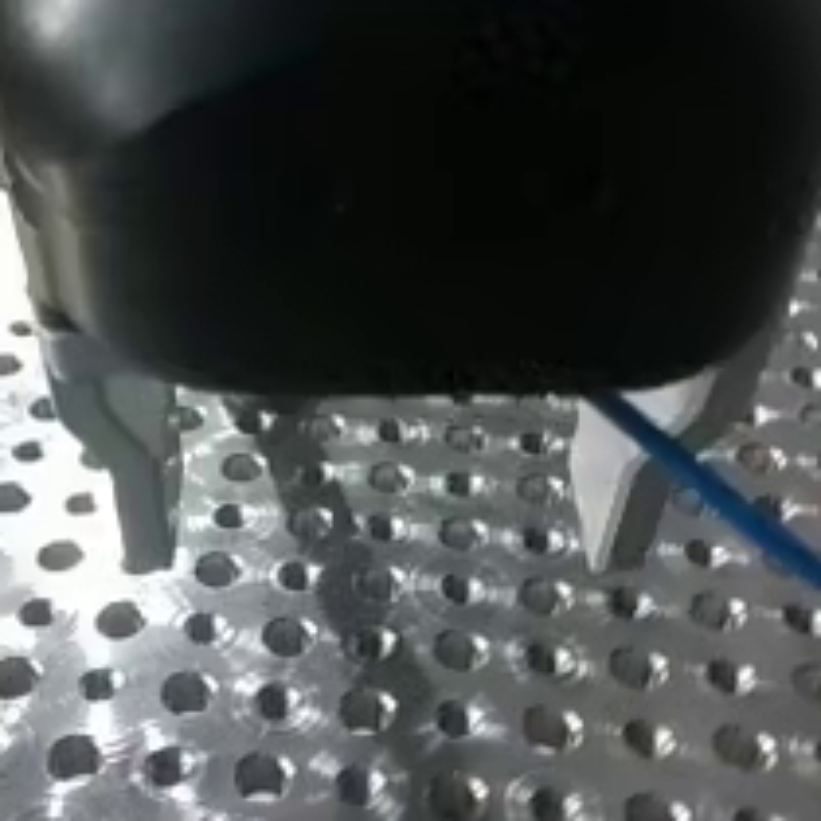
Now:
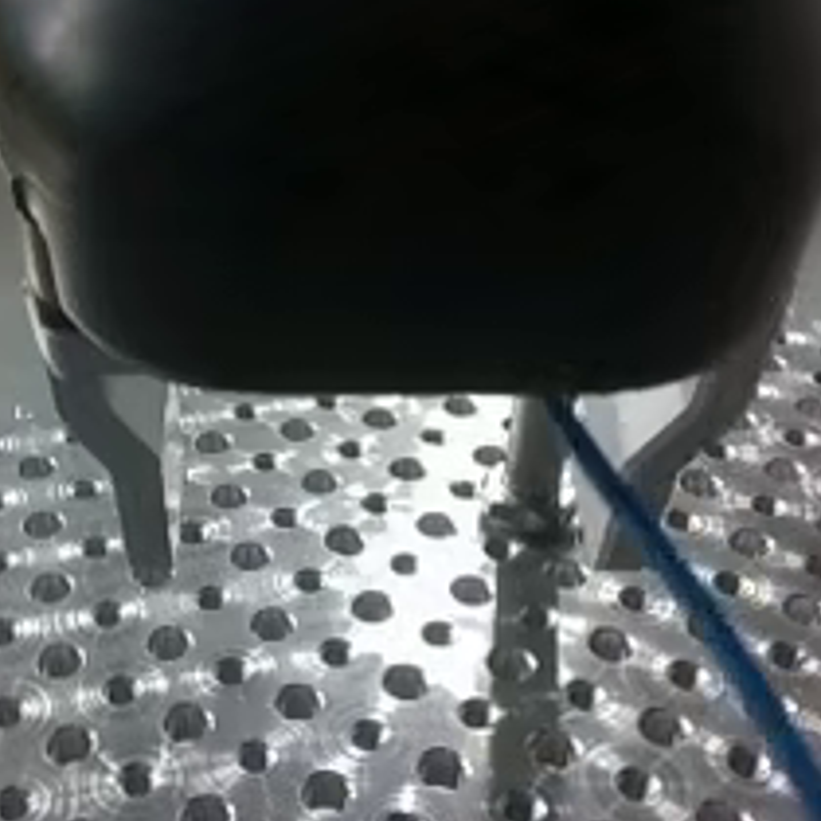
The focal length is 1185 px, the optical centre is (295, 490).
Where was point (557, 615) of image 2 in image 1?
[329, 467]
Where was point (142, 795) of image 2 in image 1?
out of view
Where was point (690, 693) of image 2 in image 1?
[471, 499]
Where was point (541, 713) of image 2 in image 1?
[352, 556]
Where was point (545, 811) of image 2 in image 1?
[392, 639]
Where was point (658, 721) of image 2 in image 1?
[455, 530]
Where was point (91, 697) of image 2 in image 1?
out of view
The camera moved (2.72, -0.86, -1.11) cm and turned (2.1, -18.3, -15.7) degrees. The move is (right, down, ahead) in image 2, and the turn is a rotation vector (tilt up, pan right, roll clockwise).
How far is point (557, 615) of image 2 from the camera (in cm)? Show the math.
Same point in image 1: (329, 467)
Lens distortion: small
Corrected for the turn = (329, 467) rotated by (-2.1, 18.3, 15.7) degrees = (719, 575)
Shift in x = 719 - 557 = 162 px
Pixels from centre = 719 - 295 = 424 px
Depth = (focal length * move right - pixels from centre * move ahead) / shift = (1185 * 2.72 - 424 * (-1.11)) / 162 = (3223.2 - (-470.64)) / 162 = 3693.84 / 162 = 22.8 cm
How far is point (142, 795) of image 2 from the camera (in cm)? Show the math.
Same point in image 1: out of view, so can't triangulate
Estimated depth: about 19.5 cm
